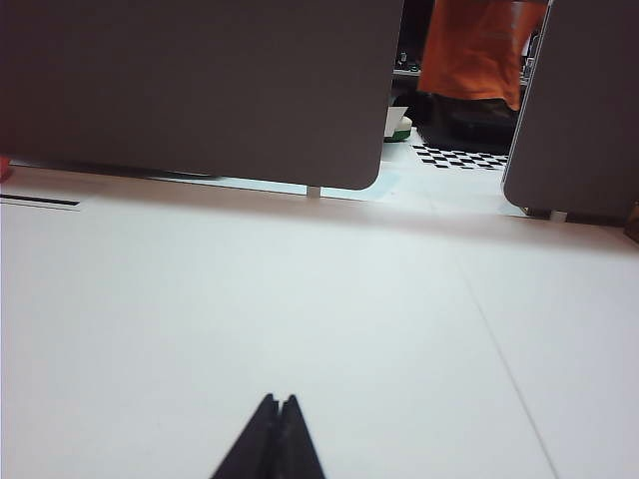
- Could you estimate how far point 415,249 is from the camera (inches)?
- 24.1 inches
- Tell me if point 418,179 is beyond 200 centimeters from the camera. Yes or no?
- no
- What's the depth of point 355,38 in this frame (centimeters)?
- 63.5 centimeters
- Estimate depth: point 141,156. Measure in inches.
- 28.8 inches
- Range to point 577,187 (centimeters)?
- 72.8 centimeters
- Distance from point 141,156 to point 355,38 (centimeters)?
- 38.0 centimeters
